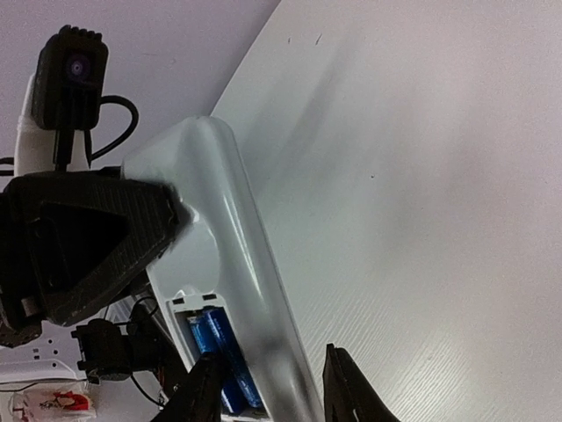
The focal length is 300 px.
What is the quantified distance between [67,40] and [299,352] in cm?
17.2

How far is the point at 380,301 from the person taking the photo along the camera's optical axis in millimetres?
300

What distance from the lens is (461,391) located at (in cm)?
22.5

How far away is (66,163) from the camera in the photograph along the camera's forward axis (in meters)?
0.14

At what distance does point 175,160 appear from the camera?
3.38 inches

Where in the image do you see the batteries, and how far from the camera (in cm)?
(234,357), 8.9 cm

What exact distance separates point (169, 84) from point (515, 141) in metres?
0.54

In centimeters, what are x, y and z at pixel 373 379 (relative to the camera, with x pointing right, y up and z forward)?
(10.7, -18.1, 28.0)

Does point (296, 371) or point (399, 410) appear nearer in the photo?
point (296, 371)

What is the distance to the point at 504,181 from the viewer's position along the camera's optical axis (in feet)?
0.82

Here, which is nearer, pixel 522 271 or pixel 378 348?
pixel 522 271

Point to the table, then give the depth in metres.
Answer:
(439, 220), 0.283 metres

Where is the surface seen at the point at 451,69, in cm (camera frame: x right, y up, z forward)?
(22.0, 17.6, 30.3)

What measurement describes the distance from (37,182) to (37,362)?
1.160 ft

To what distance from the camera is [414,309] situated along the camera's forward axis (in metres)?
0.28

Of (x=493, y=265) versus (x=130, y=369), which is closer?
(x=493, y=265)

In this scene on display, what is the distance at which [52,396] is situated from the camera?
482 mm

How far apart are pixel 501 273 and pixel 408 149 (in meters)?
0.17

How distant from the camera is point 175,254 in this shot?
0.297 ft
